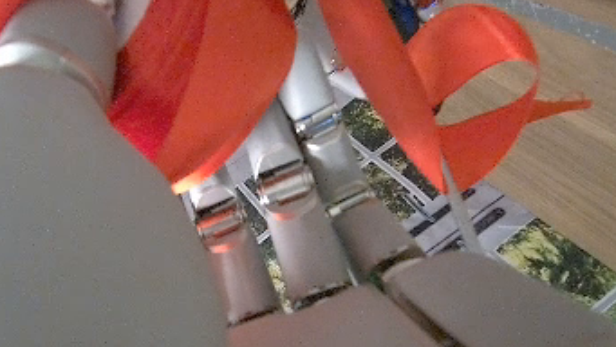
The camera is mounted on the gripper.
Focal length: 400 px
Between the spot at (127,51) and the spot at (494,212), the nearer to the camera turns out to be the spot at (127,51).
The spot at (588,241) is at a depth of 23.9 in.
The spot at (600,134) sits 20.2 in from the camera.
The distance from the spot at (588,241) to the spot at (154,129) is 25.1 in.
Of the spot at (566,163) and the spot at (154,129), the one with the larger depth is the spot at (566,163).
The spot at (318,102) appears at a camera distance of 5.2 in.
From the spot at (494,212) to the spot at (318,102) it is 23.2 in.
